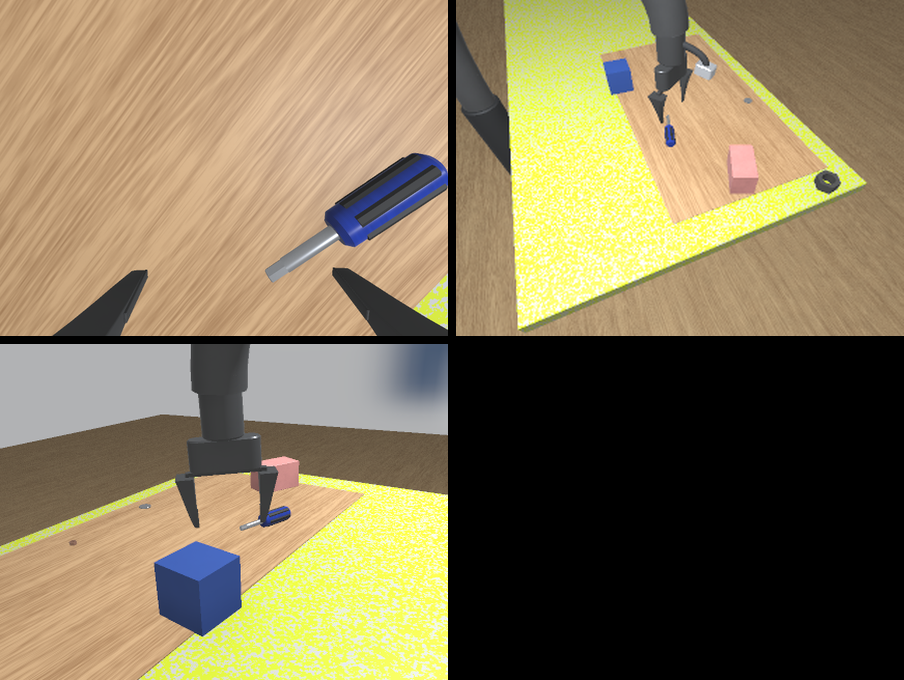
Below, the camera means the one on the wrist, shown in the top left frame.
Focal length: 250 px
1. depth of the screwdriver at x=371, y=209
11.5 cm
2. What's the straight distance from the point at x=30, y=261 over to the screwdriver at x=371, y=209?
17.5 cm
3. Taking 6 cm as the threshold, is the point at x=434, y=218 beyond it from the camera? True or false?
true
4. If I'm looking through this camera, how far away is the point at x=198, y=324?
14.4 cm
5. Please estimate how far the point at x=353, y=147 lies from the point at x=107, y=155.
12.6 cm
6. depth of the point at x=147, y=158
12.6 cm
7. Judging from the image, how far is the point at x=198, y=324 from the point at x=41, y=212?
10.6 cm
